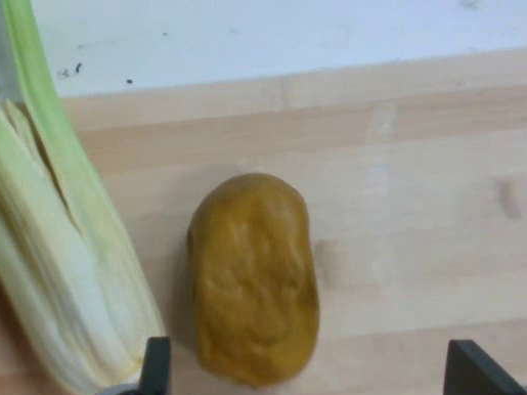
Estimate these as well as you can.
From one end to the other, the potato at (253, 279) is roughly 9.3 cm.
The potato at (253, 279) measures 5.1 cm across.
